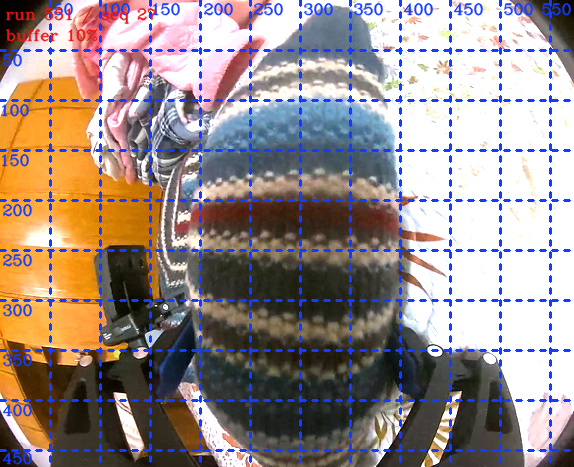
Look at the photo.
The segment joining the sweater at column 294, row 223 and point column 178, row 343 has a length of 7.0 centimetres.
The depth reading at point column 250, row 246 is 6.8 centimetres.
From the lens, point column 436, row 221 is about 7.9 centimetres away.
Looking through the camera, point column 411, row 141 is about 8.6 centimetres away.
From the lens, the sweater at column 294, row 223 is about 6.6 centimetres away.
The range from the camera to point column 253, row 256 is 6.8 centimetres.
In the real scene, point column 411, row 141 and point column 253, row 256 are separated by 9.1 centimetres, point to point.
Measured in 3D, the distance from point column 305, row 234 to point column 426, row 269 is 6.1 centimetres.
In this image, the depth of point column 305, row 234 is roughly 6.5 centimetres.
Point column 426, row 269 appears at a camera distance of 8.3 centimetres.
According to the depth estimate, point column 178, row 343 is 7.9 centimetres from the camera.
